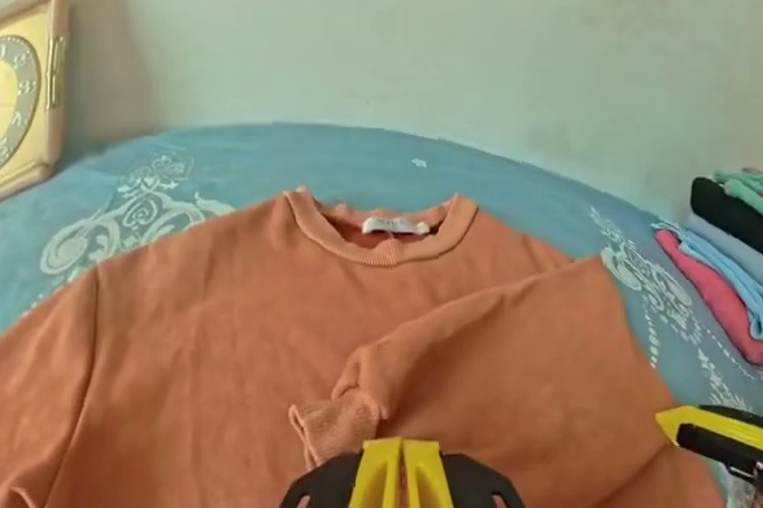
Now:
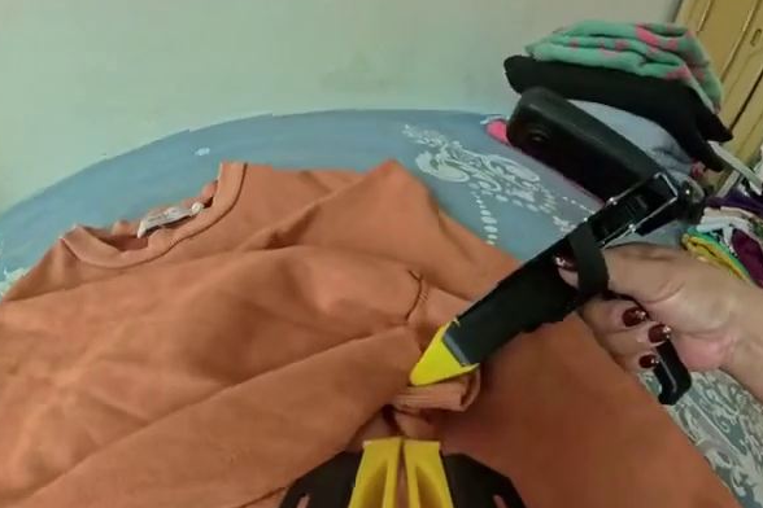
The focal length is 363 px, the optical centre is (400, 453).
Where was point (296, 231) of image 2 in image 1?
[517, 298]
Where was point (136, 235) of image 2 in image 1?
[361, 229]
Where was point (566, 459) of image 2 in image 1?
out of view
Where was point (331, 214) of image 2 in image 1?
[544, 292]
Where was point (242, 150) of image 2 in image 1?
[456, 179]
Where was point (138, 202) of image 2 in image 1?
[354, 190]
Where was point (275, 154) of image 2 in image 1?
[487, 198]
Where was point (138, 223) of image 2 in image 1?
[364, 217]
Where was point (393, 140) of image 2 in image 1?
[582, 222]
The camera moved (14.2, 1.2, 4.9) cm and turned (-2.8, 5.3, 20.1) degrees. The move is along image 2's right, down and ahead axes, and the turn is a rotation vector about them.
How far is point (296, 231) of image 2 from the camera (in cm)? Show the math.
Match in image 1: (517, 298)
Lens distortion: too large to triangulate
Depth: about 33.9 cm
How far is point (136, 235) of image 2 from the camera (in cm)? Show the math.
Match in image 1: (361, 229)
Lens distortion: too large to triangulate
Depth: about 32.2 cm
